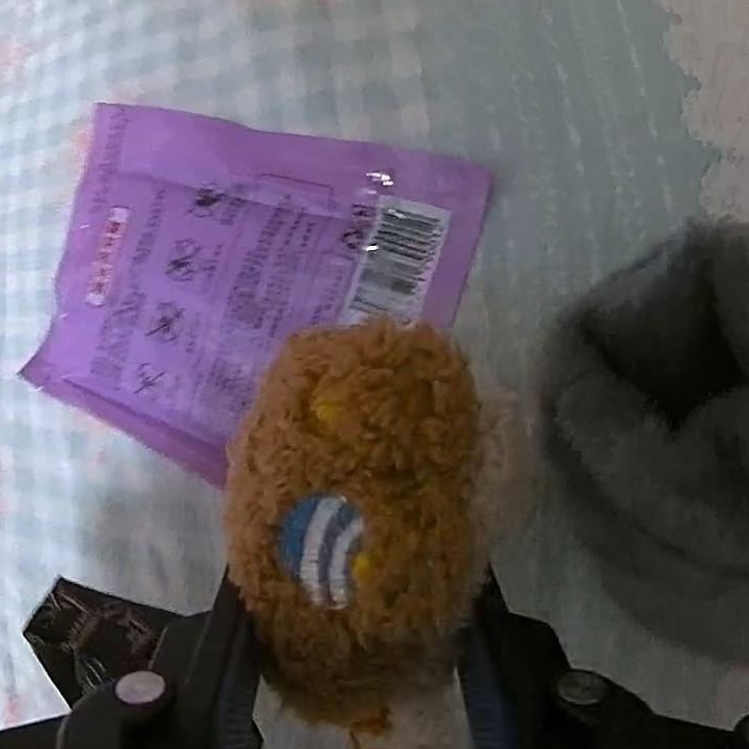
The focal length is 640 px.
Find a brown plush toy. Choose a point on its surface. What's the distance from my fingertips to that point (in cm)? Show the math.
Where the fingertips would meet: pixel (362, 578), depth ~ 12.9 cm
Brown plush toy: pixel (363, 497), depth ~ 9.2 cm
Ahead = object depth - fingertip depth = 9.2 - 12.9 = -3.7 cm
Right of the fingertips ~ 0.0 cm
Down from the fingertips ~ -2.3 cm
Distance = sqrt(ahead**2 + right**2 + down**2) = sqrt((-3.7)**2 + 0.0**2 + (-2.3)**2) = 4.4 cm
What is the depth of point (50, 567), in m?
0.211
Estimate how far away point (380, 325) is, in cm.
10.4
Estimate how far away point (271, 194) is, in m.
0.168
